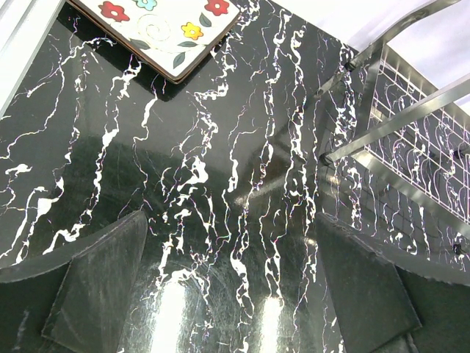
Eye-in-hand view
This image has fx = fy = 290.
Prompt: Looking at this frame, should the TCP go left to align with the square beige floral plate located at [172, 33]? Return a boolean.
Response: true

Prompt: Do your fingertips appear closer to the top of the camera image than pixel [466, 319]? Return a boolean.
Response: true

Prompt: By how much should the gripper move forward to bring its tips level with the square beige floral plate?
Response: 360 mm

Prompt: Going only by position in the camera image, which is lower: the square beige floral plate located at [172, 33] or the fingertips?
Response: the fingertips

